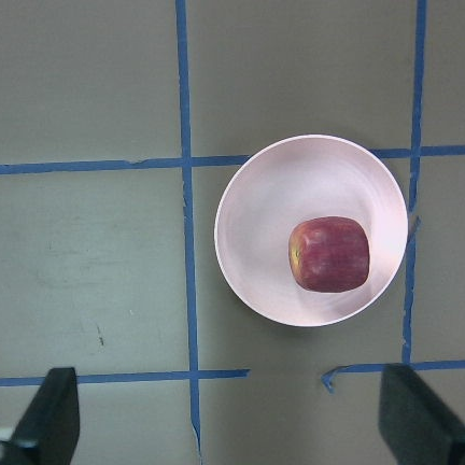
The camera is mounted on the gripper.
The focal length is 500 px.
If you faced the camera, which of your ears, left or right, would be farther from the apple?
Right
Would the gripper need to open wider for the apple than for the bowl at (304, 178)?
No
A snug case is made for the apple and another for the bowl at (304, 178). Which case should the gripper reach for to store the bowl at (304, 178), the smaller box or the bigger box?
The bigger box
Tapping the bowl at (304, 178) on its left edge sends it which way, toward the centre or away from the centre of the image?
Away from the centre
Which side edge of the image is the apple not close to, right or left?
Left
